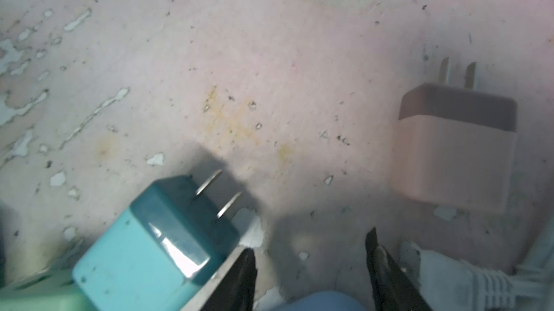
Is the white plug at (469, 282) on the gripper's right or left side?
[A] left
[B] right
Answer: [B]
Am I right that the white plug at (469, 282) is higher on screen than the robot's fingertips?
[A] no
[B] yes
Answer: [A]
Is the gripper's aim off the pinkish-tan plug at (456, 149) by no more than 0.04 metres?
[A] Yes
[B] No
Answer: [B]
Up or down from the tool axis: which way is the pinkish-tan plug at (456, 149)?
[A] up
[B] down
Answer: [A]
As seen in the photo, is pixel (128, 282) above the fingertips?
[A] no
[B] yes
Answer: [A]
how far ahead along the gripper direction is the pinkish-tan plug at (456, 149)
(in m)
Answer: 0.015 metres
